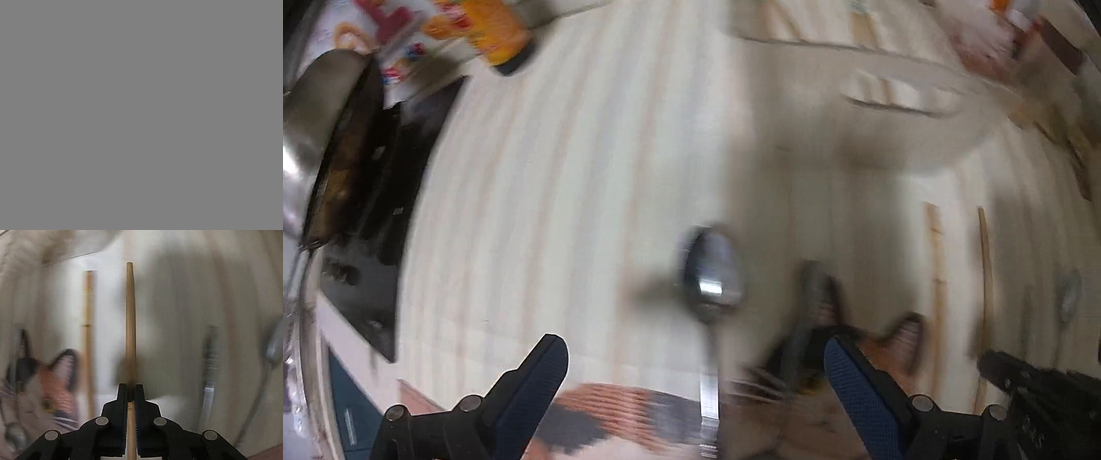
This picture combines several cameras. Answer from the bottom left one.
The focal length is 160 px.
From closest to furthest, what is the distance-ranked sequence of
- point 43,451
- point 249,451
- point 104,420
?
point 43,451 < point 104,420 < point 249,451

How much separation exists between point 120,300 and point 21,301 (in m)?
0.117

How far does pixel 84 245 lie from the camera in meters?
0.140

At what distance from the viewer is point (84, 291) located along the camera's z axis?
0.138m

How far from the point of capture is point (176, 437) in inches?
2.67

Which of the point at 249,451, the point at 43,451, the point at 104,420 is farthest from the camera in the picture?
the point at 249,451

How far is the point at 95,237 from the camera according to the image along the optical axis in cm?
14.0

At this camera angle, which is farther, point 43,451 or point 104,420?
point 104,420

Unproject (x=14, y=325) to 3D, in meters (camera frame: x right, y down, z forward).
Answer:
(-0.142, -0.023, 0.143)

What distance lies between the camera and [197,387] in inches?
4.99

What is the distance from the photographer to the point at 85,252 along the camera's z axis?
0.140m

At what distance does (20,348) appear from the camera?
14.0 centimetres

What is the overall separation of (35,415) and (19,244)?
22.9 centimetres

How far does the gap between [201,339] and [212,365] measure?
0.076 ft

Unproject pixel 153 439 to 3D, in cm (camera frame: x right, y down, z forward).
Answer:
(0.6, 4.7, 7.1)

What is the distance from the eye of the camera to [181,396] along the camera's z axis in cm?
12.7

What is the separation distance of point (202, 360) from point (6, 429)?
0.247 meters

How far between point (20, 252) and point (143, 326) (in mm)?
199

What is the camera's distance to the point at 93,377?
0.133 metres

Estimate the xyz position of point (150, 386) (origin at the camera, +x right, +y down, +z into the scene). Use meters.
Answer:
(0.007, 0.034, 0.129)

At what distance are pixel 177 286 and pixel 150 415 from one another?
10.4 centimetres
